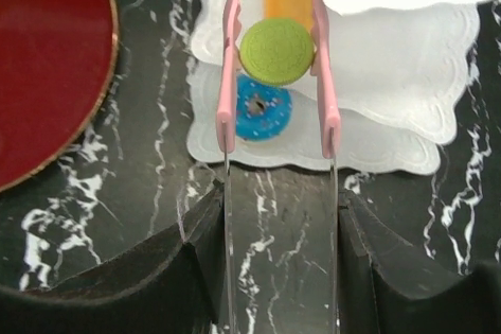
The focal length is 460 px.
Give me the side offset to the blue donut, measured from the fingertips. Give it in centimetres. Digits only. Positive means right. -3.0
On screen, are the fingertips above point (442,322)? yes
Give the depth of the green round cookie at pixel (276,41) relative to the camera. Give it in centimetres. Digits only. 15.4
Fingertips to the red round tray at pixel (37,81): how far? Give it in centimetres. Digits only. 36.2
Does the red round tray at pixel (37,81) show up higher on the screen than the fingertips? yes
